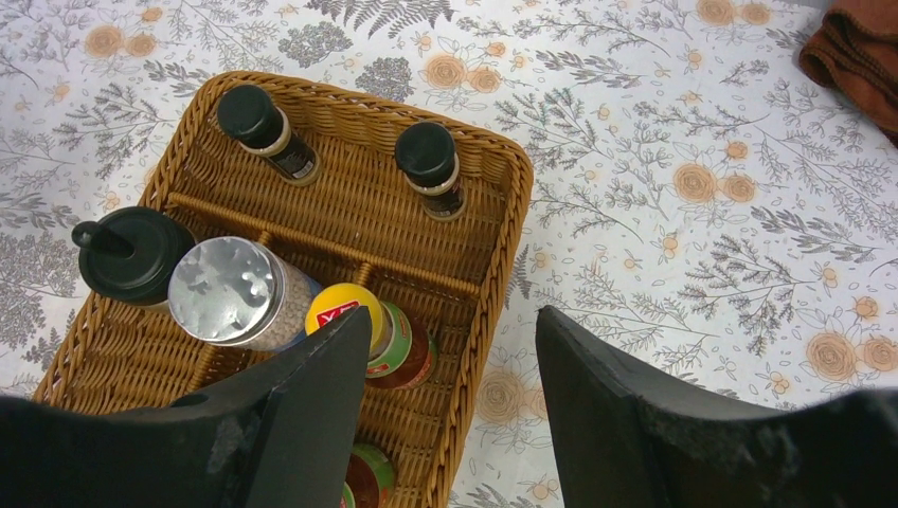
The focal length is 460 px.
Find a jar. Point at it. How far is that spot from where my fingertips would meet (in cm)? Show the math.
Where the fingertips would meet: pixel (450, 315), depth ~ 14.9 cm
Jar: pixel (241, 295), depth ~ 23.7 cm
Ahead = object depth - fingertip depth = 23.7 - 14.9 = 8.8 cm
Right of the fingertips ~ -10.9 cm
Down from the fingertips ~ 0.1 cm
Total distance = sqrt(ahead**2 + right**2 + down**2) = sqrt(8.8**2 + (-10.9)**2 + 0.1**2) = 14.0 cm
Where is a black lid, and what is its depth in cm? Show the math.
Position in the image: (251, 122)
Opposite edges: (231, 90), (267, 146)
Size in the image = sqrt((267 - 231)**2 + (146 - 90)**2) = 67 px
True size ~ 4.5 cm
Distance from the camera = focal length * true size / size in the image = 460 * 4.5 / 67 = 30.9 cm
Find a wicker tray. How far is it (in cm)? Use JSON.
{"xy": [347, 227], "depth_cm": 40.6}
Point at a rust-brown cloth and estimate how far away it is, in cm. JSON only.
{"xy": [849, 53], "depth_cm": 42.2}
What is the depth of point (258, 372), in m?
0.092
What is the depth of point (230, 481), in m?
0.060
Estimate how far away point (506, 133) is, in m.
0.437
